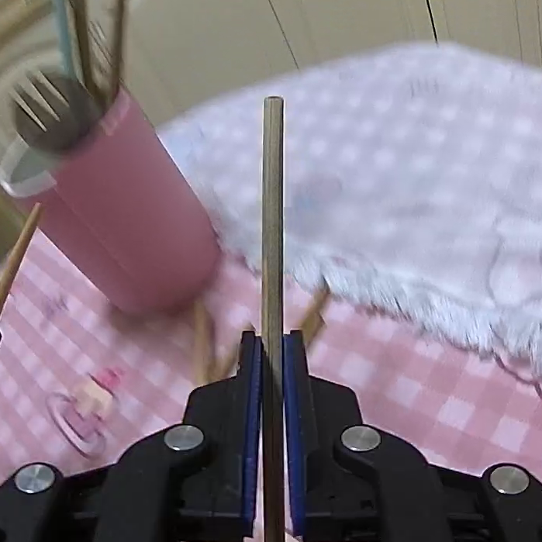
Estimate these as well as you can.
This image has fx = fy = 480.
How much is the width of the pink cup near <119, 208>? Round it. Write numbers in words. seven centimetres
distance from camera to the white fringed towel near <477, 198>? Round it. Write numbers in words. twenty-three centimetres
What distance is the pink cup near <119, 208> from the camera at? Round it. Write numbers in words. twenty-two centimetres
